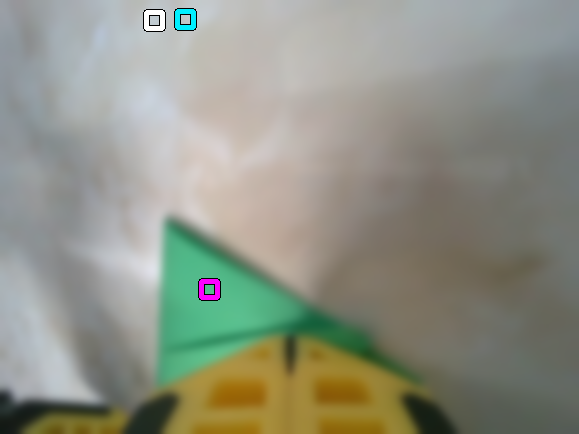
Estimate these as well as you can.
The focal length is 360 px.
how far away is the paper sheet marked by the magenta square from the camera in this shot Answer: 119 mm
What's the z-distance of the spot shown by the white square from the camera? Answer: 109 mm
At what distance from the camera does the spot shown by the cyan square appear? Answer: 101 mm
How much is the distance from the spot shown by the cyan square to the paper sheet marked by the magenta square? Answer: 83 mm
